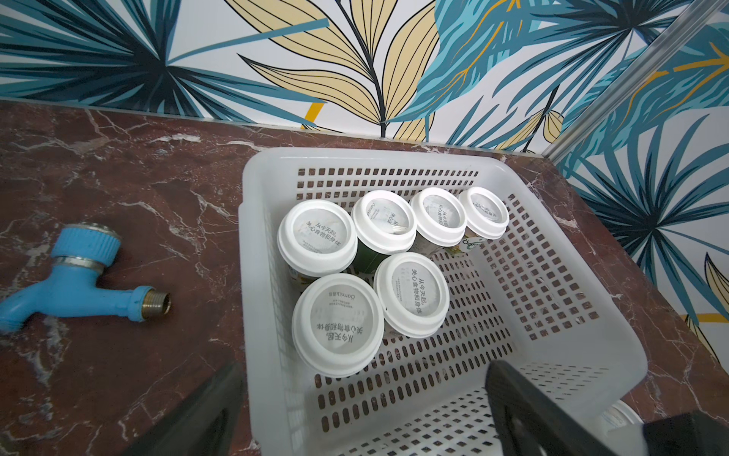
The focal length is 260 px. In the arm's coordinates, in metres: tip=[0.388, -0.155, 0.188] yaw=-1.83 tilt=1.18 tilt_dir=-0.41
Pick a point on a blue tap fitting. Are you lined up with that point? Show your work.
Blue tap fitting: at (79, 285)
Where the gripper would land if lowered vertically: (301, 412)
Error right in the image ~ -0.188 m
Error up in the image ~ 0.074 m
Image right, in the arm's axes = (cos(yaw), sin(yaw)) = (cos(-1.83), sin(-1.83)) = (-0.256, -0.967)
Image up, in the arm's axes = (-sin(yaw), cos(yaw)) = (0.967, -0.256)
Move = error right * image right + error up * image up = -0.188 * (-0.256, -0.967) + 0.074 * (0.967, -0.256) = (0.120, 0.163) m
Goal = tip + move = (0.388, -0.155) + (0.120, 0.163) = (0.508, 0.008) m
Length of the move = sqrt(0.120**2 + 0.163**2) = 0.202 m
Lined up (within 0.02 m)? 0.202 >= 0.02, so no
